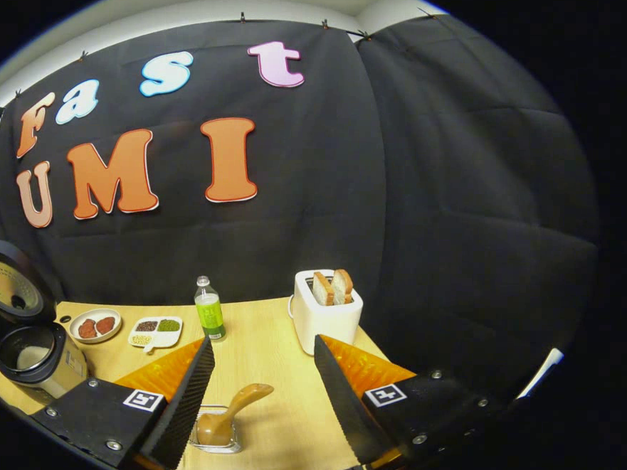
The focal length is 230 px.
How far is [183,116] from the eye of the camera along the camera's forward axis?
1.790ft

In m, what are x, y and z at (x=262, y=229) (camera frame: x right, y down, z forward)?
(-0.165, -0.021, 0.725)

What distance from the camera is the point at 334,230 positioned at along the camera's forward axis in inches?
31.80

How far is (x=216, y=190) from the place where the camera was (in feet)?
2.119

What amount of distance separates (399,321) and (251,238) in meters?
0.655

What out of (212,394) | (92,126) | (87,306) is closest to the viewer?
(212,394)

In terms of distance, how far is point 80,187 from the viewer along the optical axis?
0.455m

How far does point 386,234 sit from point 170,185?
0.788 m

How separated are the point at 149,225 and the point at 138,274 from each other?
8.49 inches

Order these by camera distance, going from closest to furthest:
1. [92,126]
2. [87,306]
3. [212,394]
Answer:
[212,394] → [92,126] → [87,306]

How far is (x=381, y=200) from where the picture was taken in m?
0.842

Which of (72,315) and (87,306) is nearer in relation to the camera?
(72,315)

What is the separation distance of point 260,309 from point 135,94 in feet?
3.154

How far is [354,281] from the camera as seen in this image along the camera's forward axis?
0.889 metres

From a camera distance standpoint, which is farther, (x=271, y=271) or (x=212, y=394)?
(x=271, y=271)

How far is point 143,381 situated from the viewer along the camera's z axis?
0.208ft

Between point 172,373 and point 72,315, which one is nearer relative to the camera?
point 172,373

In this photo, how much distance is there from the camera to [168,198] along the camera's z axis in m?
0.599

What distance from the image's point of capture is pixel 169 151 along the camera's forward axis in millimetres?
562

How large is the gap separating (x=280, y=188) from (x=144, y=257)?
0.539 m

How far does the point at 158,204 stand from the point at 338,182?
0.606 meters

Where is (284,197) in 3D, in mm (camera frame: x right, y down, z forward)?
(-91, -138, 722)

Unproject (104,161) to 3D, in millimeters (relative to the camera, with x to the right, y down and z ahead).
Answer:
(-667, -293, 477)
